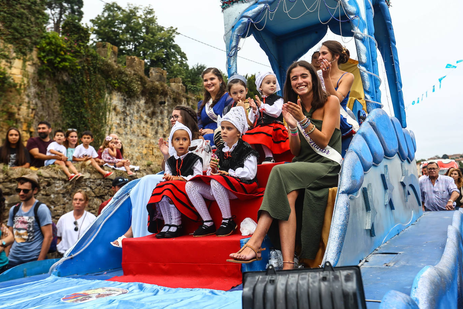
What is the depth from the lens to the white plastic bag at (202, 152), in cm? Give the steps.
Edges: (202, 139), (202, 170)
Real span across the line of sight ≈ 32.0 cm
Span in pixels = 170 − 139 = 31 px
Focal length ≈ 360 px
Depth = focal length × real span / span in pixels = 360 × 32.0 / 31 = 371.6 cm
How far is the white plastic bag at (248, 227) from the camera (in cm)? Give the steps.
Edges: (247, 217), (247, 235)
Real span across the line of sight ≈ 13.9 cm
Span in pixels = 235 − 217 = 18 px
Depth = focal length × real span / span in pixels = 360 × 13.9 / 18 = 278.0 cm
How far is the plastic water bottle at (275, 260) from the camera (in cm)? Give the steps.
Edges: (275, 249), (275, 269)
Real span across the line of sight ≈ 13.7 cm
Span in pixels = 269 − 249 = 20 px
Depth = focal length × real span / span in pixels = 360 × 13.7 / 20 = 246.6 cm
